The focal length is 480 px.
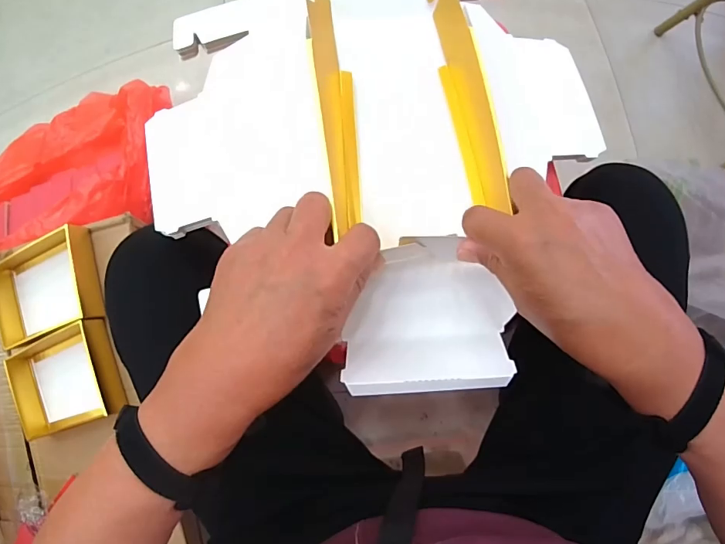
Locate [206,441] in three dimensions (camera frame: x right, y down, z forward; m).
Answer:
(-0.083, 0.090, 0.233)

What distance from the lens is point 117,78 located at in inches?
34.76

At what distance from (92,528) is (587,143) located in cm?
45.3

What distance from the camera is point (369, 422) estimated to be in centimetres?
81.0

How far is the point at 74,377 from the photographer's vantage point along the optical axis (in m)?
0.563

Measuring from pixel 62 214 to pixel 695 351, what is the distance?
2.443 feet

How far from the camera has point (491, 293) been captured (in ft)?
1.137

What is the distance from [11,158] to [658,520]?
1391 mm

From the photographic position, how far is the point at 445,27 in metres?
0.343

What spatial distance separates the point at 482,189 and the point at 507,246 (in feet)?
0.342

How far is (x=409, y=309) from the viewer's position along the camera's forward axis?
13.74 inches

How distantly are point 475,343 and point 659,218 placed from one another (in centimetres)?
33.8

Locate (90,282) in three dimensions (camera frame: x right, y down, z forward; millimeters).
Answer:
(-334, 3, 519)

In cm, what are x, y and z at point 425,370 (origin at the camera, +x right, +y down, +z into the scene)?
(4.2, 6.5, 31.0)

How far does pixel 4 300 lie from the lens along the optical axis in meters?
0.545

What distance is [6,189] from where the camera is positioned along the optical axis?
0.767 m

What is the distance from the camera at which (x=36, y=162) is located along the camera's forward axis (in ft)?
2.635
